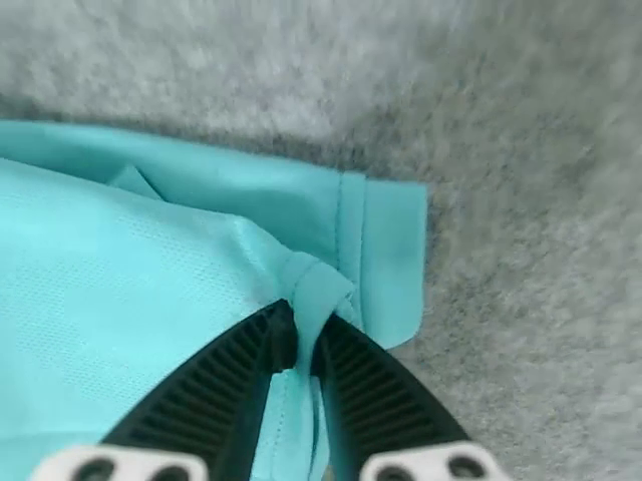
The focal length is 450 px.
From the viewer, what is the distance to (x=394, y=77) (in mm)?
150

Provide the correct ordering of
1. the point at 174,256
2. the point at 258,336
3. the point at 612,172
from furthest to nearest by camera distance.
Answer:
the point at 612,172 → the point at 174,256 → the point at 258,336

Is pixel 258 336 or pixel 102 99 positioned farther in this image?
pixel 102 99

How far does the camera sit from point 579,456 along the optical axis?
19.5 centimetres

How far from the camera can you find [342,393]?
0.097 metres

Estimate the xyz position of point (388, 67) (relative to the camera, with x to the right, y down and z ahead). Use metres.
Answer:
(0.019, -0.057, 0.149)

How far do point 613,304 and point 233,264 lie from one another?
0.145 meters

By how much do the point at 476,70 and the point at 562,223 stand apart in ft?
0.210

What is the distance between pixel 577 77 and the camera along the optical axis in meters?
0.152

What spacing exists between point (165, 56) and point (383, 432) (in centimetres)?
13.1

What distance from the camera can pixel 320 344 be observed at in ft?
0.384

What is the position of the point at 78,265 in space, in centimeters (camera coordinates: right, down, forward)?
(-7.7, 0.7, 13.8)

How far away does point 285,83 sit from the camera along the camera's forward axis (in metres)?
0.150

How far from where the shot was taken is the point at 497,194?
16.3 cm

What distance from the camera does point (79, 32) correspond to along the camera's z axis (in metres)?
0.145

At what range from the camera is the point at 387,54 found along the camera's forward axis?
148 mm

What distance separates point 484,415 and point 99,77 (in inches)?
7.56

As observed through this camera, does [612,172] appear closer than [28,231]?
No

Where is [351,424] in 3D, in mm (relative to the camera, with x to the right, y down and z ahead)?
(4, 35, 88)

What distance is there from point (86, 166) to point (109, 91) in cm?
2.7

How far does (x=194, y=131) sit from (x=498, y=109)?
0.339 ft

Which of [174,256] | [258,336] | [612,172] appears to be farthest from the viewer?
[612,172]

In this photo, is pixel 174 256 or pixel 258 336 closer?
pixel 258 336
